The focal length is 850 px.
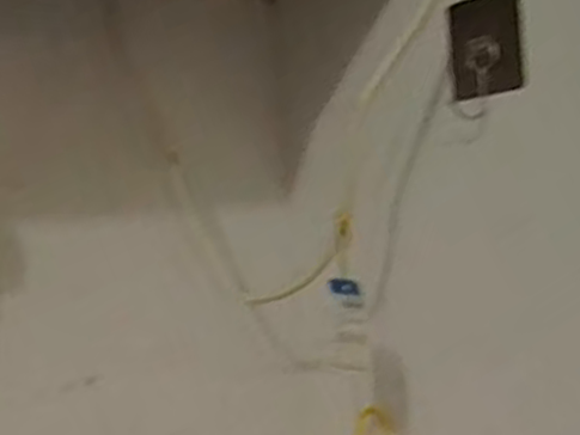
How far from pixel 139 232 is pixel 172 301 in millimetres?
68

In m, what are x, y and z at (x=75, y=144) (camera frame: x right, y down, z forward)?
(-0.168, -0.058, 0.686)

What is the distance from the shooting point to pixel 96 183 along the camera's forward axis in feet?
2.267

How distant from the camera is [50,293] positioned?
0.668 m

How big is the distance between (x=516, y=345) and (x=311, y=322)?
0.808 feet

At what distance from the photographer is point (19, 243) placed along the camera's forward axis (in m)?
0.651

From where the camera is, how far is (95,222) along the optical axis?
2.245ft

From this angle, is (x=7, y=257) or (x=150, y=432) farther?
(x=150, y=432)

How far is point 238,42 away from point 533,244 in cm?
34.2

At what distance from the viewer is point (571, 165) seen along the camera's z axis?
526 millimetres

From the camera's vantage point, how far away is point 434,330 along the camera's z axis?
0.649 meters

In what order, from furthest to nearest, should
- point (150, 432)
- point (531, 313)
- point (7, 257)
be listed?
1. point (150, 432)
2. point (7, 257)
3. point (531, 313)

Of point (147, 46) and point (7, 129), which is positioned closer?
point (7, 129)

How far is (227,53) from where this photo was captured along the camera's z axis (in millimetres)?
763

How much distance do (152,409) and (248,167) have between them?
0.743 feet

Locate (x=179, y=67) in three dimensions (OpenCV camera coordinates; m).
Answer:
(-0.094, -0.129, 0.746)

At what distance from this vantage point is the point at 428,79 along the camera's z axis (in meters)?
0.616

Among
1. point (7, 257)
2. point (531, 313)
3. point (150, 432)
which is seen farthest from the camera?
point (150, 432)

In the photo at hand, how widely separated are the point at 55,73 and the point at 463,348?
1.251 ft

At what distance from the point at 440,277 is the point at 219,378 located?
0.240 metres

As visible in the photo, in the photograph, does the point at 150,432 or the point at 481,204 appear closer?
the point at 481,204

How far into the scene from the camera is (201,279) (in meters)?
0.748

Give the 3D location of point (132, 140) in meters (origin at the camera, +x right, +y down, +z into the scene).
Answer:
(-0.130, -0.064, 0.719)
